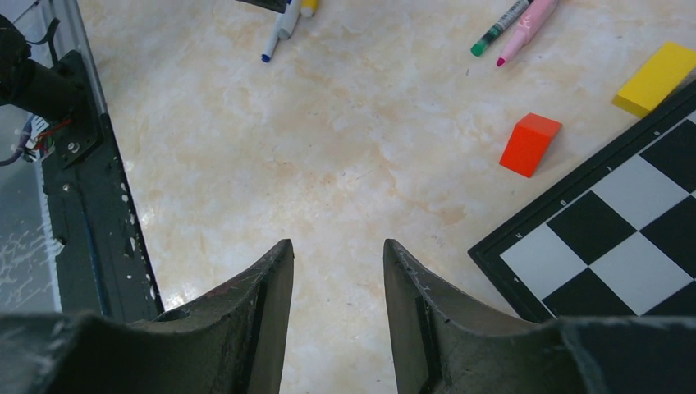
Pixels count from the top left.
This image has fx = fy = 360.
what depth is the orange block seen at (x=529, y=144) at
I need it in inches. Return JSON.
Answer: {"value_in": 10}
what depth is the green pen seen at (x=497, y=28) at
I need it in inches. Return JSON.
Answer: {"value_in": 12}
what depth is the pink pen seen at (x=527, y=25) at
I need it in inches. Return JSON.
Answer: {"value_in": 11}
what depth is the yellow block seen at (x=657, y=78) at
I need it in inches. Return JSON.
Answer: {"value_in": 9}
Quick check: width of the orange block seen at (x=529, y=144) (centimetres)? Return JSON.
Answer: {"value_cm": 3}
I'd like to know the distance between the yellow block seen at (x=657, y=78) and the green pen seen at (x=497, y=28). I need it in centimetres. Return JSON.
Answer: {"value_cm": 12}
